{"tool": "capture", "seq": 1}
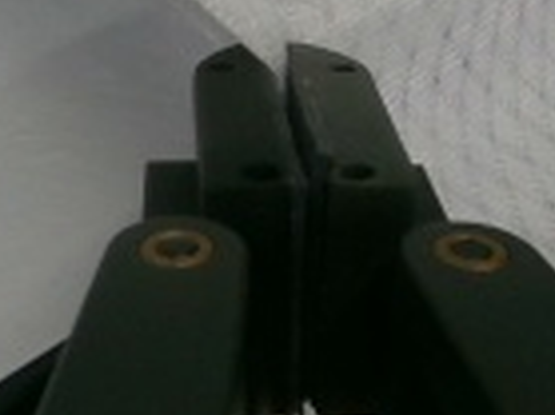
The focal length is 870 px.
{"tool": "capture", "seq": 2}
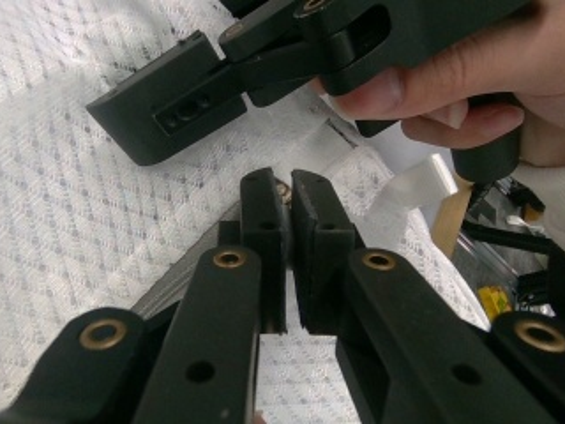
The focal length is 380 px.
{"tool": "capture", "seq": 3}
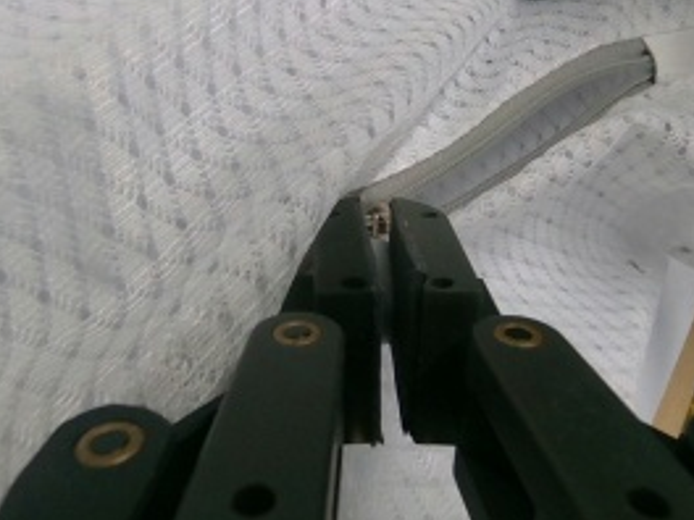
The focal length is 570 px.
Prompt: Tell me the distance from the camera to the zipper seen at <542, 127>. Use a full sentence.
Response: From the lens, the zipper seen at <542, 127> is about 6.0 inches away.

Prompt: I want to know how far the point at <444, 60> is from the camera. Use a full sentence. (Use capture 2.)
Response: Seen from the camera, the point at <444, 60> lies at a depth of 4.0 inches.

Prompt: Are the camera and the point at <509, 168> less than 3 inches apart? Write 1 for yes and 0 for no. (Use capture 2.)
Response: 0

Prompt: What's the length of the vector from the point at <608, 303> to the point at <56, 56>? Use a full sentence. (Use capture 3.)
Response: From the point at <608, 303> to the point at <56, 56> it is 6.1 inches.

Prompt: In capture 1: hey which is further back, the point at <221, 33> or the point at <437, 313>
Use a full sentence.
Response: Seen from the camera, of the point at <221, 33> and the point at <437, 313> the further one is the point at <221, 33>.

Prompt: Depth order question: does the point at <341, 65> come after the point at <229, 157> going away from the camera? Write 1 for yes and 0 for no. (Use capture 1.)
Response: 1

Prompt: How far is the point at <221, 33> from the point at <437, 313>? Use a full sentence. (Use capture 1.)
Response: distance from the point at <221, 33> to the point at <437, 313> is roughly 2.5 inches

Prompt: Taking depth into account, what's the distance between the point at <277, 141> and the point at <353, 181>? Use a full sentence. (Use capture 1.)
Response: A string stretched from the point at <277, 141> to the point at <353, 181> would measure 0.5 inches.

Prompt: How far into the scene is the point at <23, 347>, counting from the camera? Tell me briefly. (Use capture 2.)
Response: The point at <23, 347> is at a depth of 4.1 inches.

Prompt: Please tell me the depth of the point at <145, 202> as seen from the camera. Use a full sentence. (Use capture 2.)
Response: The camera sees the point at <145, 202> at a depth of 5.3 inches.

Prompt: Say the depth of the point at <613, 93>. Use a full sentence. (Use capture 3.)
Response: From where the picture was taken, the point at <613, 93> is about 6.2 inches away.

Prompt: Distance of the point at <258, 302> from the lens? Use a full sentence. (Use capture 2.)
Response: The range from the camera to the point at <258, 302> is 2.5 inches.

